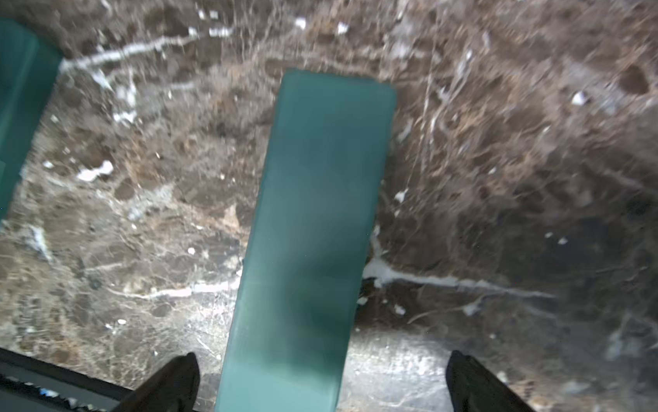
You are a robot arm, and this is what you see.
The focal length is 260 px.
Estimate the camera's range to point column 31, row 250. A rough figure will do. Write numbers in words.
nineteen centimetres
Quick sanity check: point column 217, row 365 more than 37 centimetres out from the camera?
no
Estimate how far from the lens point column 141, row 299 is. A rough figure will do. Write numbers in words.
eighteen centimetres
